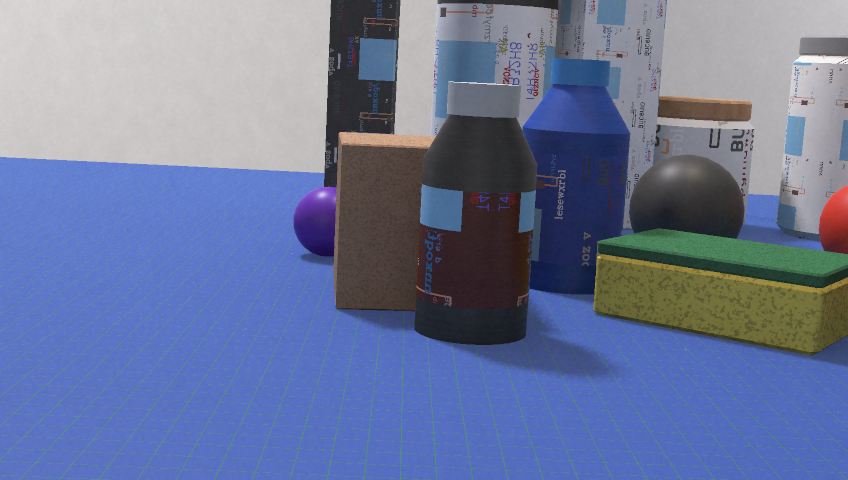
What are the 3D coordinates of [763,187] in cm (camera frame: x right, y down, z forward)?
(117.1, -18.1, 379.1)

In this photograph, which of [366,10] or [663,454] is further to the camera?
[366,10]

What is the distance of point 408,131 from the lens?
3931 mm

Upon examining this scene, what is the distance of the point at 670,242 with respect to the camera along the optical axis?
515 mm

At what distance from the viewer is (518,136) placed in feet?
1.47

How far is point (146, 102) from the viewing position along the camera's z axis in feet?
10.71

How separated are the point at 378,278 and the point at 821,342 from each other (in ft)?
0.63

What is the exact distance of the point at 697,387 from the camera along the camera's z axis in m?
0.40

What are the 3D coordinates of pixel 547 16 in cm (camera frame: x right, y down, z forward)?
(8.7, -15.8, 77.6)

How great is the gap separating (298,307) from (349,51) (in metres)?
0.27

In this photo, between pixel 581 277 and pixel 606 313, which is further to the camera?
pixel 581 277

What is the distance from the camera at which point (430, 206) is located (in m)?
0.45

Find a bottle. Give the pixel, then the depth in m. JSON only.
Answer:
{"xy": [576, 175], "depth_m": 0.549}

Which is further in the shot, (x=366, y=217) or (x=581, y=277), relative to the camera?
(x=581, y=277)

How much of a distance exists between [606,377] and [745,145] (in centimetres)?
44.6

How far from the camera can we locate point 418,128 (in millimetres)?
3959

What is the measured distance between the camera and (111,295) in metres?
0.50

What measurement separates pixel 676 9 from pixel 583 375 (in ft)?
12.53
